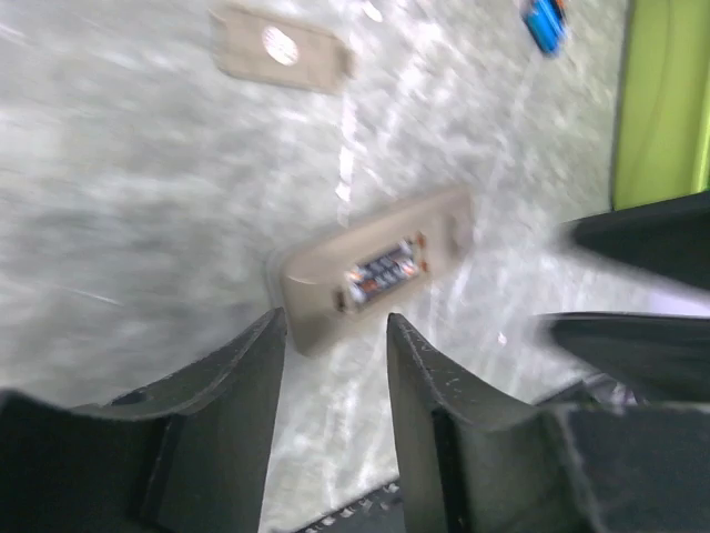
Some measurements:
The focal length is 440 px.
What distance separates the point at (618, 137) from the camera?
a: 0.252 meters
b: 0.431 meters

b

Please report the distance between the lens and the point at (550, 177).
a: 0.351 meters
b: 0.211 meters

a

how far behind the point at (660, 217), depth-wise, is the point at (335, 211)?
a: 0.038 meters
b: 0.066 meters
c: 0.114 meters
d: 0.196 meters

b

Is the point at (374, 195) more distant from the camera than 0.4 meters?
a: Yes
b: No

b

Report the depth value at the point at (498, 219).
a: 0.181 meters
b: 0.304 meters

b

Where along the depth axis is the point at (305, 356), counting from the camera?
a: 0.094 meters
b: 0.206 meters

b

Say how far the point at (550, 177) is from the point at (498, 219).
a: 0.042 meters
b: 0.084 meters

b

Tell me the distance between the point at (305, 356) and the point at (374, 195).
a: 0.022 meters
b: 0.055 meters
c: 0.086 meters
d: 0.035 meters

c

